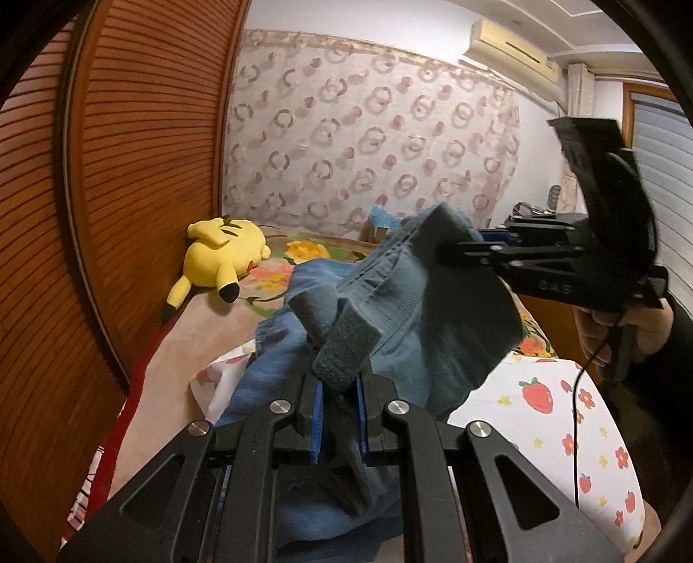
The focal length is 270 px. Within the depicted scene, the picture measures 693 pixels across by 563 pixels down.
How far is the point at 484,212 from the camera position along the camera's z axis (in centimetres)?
190.0

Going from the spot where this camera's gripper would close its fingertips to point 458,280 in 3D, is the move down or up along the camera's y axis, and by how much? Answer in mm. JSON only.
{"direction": "up", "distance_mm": 43}

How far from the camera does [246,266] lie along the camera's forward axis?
865mm

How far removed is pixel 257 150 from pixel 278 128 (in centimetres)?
24.4

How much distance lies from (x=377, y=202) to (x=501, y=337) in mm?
1925

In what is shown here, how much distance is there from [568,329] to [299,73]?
2488 mm

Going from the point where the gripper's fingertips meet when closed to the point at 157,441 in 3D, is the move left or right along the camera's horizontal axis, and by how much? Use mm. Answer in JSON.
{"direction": "left", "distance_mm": 347}

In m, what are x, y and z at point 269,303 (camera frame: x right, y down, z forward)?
(-0.212, 0.033, 0.789)

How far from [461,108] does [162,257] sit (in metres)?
2.07

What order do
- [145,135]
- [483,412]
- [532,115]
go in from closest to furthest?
[483,412], [145,135], [532,115]

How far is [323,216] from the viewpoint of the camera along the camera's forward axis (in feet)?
6.67

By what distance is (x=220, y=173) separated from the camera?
978mm

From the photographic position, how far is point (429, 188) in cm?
186.5

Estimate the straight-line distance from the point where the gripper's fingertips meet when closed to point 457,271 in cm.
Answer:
11.2

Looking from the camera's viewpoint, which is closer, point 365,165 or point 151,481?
point 151,481

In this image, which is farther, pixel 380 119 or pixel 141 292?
pixel 380 119

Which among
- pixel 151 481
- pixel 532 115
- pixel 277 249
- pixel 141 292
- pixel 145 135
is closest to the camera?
pixel 151 481

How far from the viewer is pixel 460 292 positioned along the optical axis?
0.601 ft

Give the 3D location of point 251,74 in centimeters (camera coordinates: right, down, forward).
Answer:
(-65.3, -162.1, 142.2)

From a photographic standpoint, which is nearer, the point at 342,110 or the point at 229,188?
the point at 342,110

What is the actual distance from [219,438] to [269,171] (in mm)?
2107

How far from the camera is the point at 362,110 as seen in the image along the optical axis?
62.37 inches

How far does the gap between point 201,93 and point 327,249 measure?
869 mm

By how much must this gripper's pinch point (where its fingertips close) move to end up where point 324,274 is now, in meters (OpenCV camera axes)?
(-0.016, -0.054, 0.160)

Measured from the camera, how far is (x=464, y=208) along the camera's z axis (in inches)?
75.23

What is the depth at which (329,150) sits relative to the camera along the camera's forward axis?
1.77 meters

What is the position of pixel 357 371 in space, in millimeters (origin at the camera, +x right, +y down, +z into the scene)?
(7, 29, 95)
